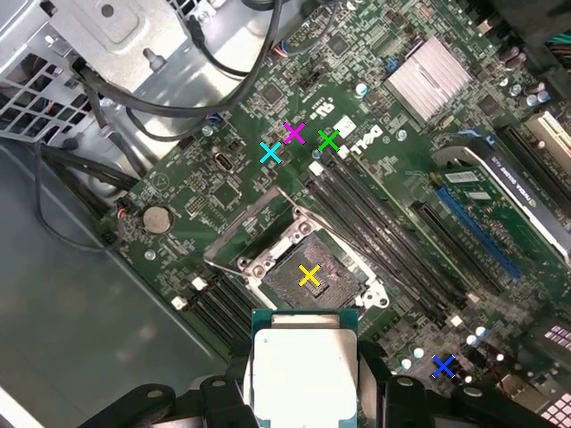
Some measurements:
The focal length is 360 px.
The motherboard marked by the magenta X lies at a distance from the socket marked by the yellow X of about 10.6 centimetres.
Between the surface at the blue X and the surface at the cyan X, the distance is 21.3 centimetres.
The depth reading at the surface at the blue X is 27.5 centimetres.
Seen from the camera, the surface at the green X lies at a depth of 26.1 centimetres.
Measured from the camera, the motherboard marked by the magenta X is 26.0 centimetres away.
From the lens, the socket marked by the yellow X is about 26.7 centimetres away.
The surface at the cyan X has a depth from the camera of 26.1 centimetres.
